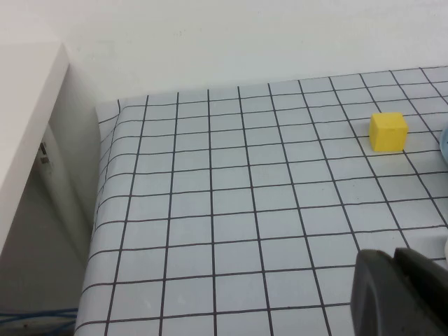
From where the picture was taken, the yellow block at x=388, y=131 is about 534 mm away.
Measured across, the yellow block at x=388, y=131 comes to 47 mm.
